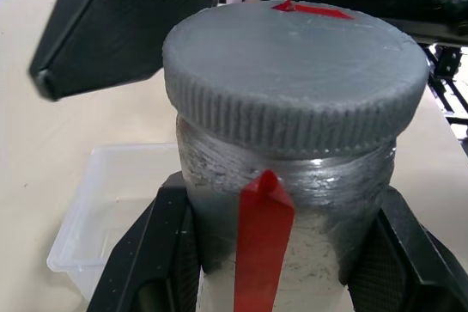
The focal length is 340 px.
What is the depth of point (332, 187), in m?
0.057
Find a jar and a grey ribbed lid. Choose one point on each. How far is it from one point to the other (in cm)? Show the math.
Jar: pixel (307, 75), depth ≈ 5.5 cm
Grey ribbed lid: pixel (345, 70), depth ≈ 5.7 cm
Offset in the image plane ≈ 0.7 cm
Depth offset = 5.7 - 5.5 = 0.2 cm
Straight-line distance = √(offset in the image plane² + depth offset²) = √(0.7² + 0.2²) = 0.7 cm
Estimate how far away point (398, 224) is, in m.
0.066
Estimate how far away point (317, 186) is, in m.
0.056
